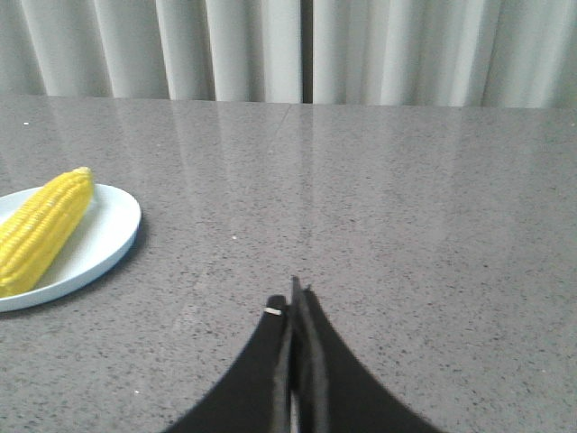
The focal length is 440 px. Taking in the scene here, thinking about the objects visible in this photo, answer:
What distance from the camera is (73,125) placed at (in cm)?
69.4

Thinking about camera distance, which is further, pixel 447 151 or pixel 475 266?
pixel 447 151

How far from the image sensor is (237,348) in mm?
308

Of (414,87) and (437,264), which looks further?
(414,87)

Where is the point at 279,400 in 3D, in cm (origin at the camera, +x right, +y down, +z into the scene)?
(-0.1, 3.0, 6.9)

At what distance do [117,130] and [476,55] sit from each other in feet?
1.820

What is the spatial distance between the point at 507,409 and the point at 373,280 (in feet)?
0.429

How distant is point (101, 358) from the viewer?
0.998 feet

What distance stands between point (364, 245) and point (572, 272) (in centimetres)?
16.8

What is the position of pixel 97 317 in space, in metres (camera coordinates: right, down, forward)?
(-0.142, 0.084, 0.338)

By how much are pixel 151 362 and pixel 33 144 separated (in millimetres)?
465

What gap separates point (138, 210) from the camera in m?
0.430

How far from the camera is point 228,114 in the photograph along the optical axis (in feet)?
2.367

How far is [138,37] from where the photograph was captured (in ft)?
2.510

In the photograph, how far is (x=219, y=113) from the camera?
727 millimetres

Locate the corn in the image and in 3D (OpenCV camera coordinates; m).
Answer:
(40,231), at (-0.202, 0.021, 0.367)

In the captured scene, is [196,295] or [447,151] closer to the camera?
[196,295]

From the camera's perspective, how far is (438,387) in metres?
0.278

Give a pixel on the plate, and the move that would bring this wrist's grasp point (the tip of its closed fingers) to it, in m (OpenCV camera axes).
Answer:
(104, 238), offset (-0.174, -0.001, 0.303)
